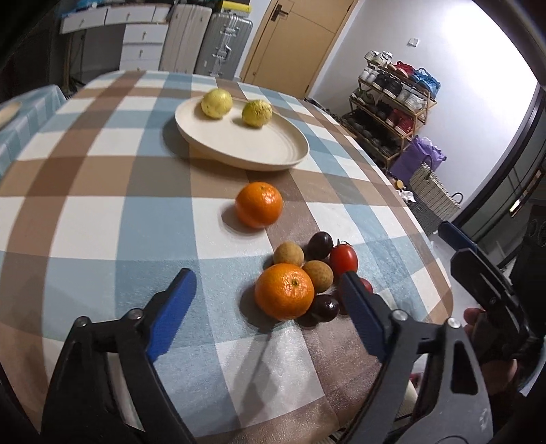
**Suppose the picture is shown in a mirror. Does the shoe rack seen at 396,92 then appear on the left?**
yes

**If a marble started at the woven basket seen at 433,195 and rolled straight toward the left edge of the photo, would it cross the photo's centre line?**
yes

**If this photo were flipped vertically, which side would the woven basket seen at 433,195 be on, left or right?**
right

